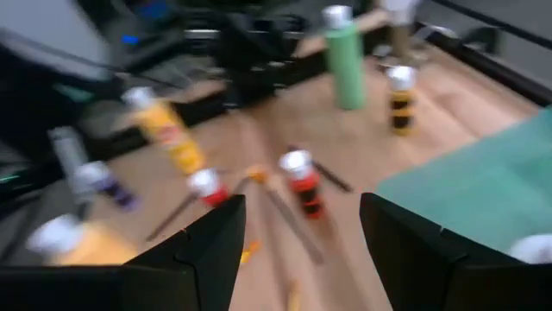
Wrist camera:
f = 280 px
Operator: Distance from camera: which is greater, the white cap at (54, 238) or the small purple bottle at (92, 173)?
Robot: the small purple bottle
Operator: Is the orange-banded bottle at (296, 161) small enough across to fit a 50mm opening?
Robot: yes
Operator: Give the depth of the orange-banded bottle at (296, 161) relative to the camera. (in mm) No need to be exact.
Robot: approximately 310mm
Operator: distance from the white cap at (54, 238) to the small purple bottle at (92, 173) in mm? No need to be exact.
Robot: approximately 202mm
